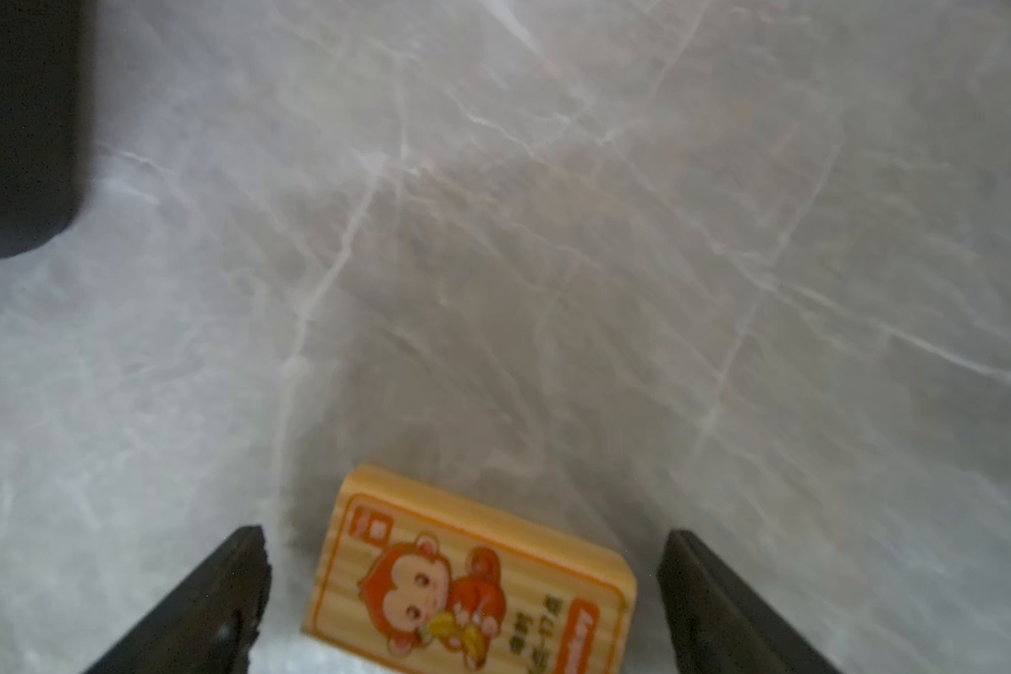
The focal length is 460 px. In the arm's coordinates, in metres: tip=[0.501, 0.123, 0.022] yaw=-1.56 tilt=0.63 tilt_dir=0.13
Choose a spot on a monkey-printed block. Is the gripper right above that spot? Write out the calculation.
Monkey-printed block: pixel (473, 587)
Going straight down, the gripper lands at: (467, 556)
Gap right in the image ≈ 0.001 m
Gap up in the image ≈ -0.003 m
Image right, in the arm's axes = (cos(yaw), sin(yaw)) = (cos(-1.56), sin(-1.56)) = (0.011, -1.000)
Image up, in the arm's axes = (-sin(yaw), cos(yaw)) = (1.000, 0.011)
Move = gap right × image right + gap up × image up = 0.001 × (0.011, -1.000) + (-0.003) × (1.000, 0.011) = (-0.003, -0.001) m
Goal = tip + move = (0.501, 0.123) + (-0.003, -0.001) = (0.498, 0.122) m
Length of the move = √((-0.003)² + (-0.001)²) = 0.003 m
Lined up (within 0.02 m)? 0.003 < 0.02, so yes
